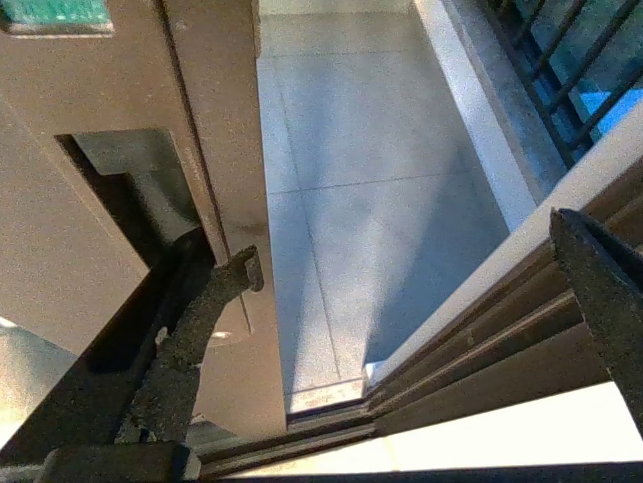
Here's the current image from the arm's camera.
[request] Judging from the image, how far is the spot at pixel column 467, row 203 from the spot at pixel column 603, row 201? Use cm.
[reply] 123.5
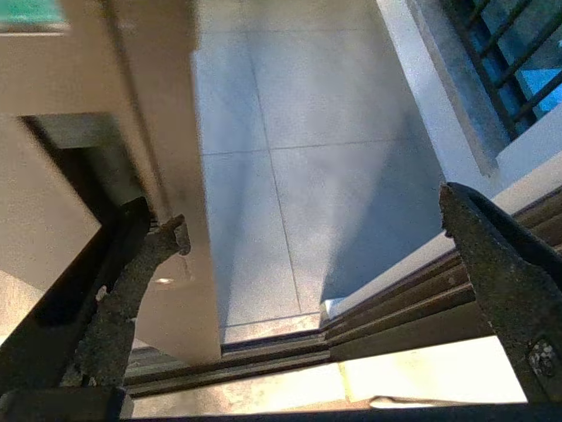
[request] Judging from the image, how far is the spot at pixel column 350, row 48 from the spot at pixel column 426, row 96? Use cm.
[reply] 42.1
